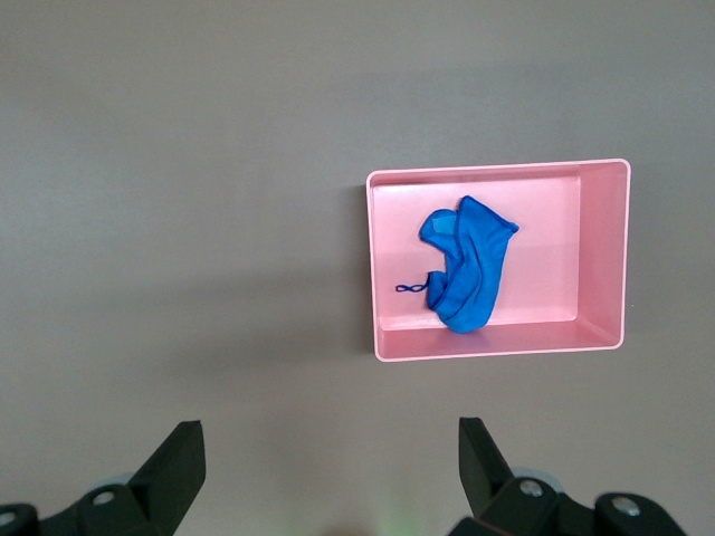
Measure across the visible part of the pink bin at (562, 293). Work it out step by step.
Physical size ≈ 33.2 cm
Opposite edges: (371, 266), (626, 254)
Apparent size = √((626 - 371)² + (266 - 254)²) = 255 px
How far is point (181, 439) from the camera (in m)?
0.13
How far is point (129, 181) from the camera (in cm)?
61.5
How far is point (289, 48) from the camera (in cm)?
58.6
